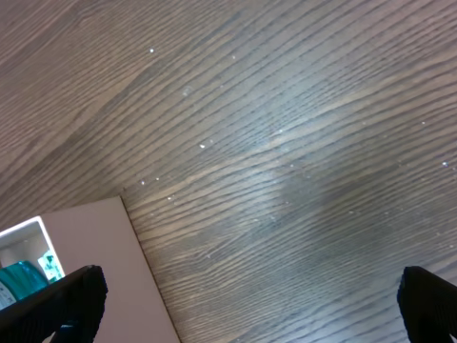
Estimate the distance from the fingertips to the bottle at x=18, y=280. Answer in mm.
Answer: about 355 millimetres
